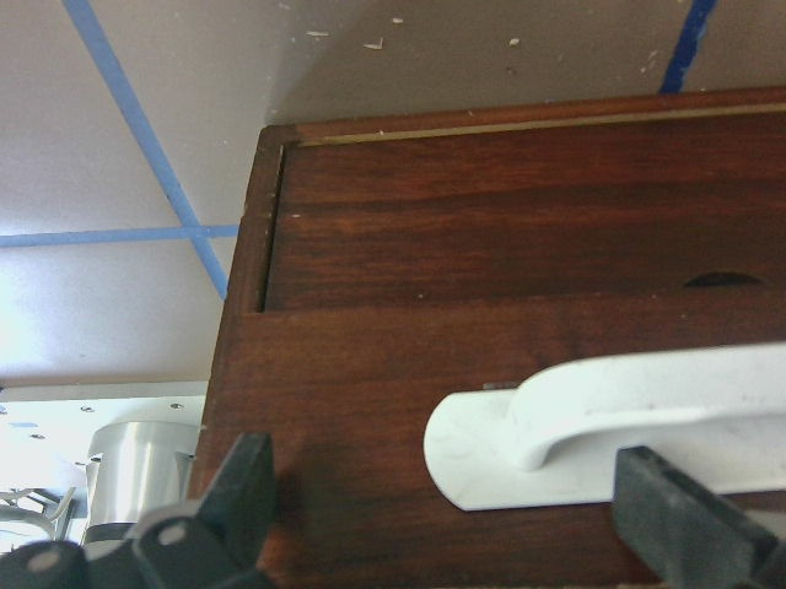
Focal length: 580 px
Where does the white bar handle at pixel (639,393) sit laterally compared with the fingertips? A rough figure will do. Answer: About 4 cm to the right, I think.
